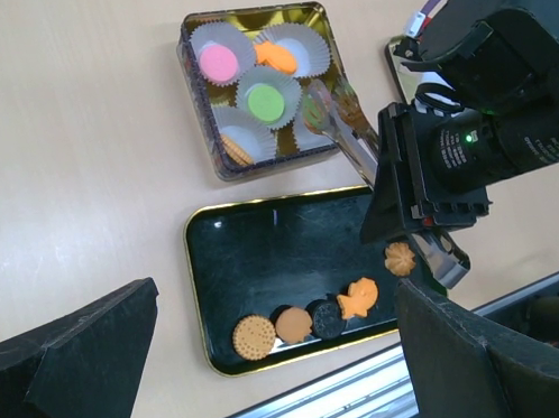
> Cropping in from just one edge, from which edge, top or bottom, would the pink cookie at (218, 62) survive longer than the orange cookie at (253, 336)?
a) bottom
b) top
a)
> If a banner gradually covered the image from the top down, which of the orange cookie at (253, 336) or the pink cookie at (218, 62) would be hidden first?
a) the pink cookie
b) the orange cookie
a)
